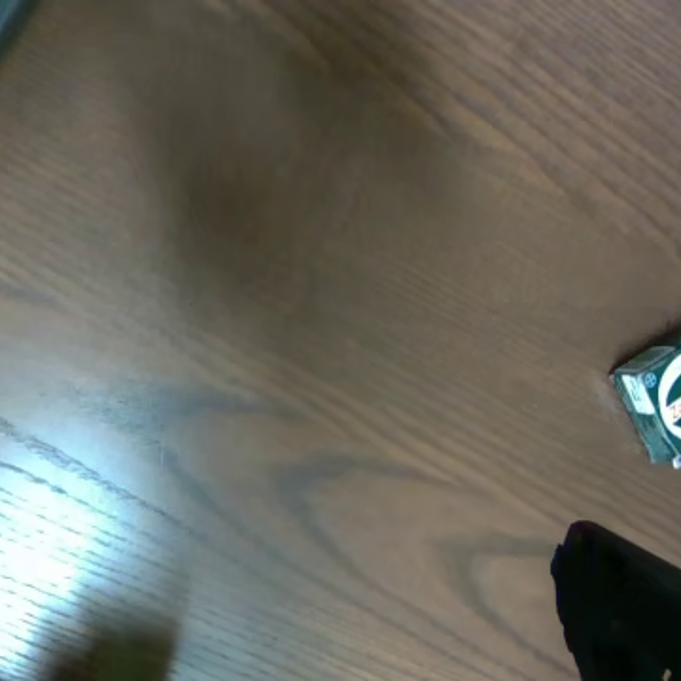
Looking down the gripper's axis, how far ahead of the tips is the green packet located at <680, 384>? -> about 23.4 centimetres
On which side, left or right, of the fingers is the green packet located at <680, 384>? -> right
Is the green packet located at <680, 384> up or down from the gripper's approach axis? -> down
